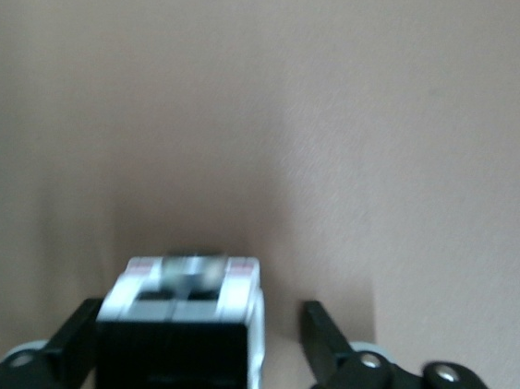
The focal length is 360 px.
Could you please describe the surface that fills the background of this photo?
A plain beige or tan surface
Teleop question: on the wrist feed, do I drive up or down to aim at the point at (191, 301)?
up
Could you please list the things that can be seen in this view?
Black gripper fingers, a white and black object, and a plain surface
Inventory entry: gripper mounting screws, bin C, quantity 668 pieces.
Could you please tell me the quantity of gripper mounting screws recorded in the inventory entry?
The entry records 668 pieces.
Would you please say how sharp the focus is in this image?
Rather blurry and soft
